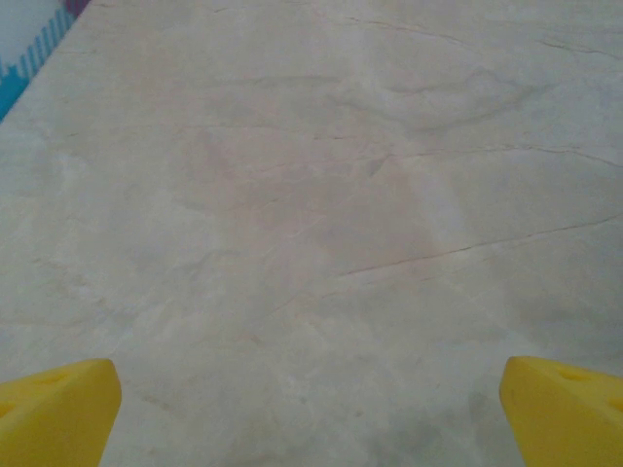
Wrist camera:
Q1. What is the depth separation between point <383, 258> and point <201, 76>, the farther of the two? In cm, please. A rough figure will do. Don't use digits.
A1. Eight centimetres.

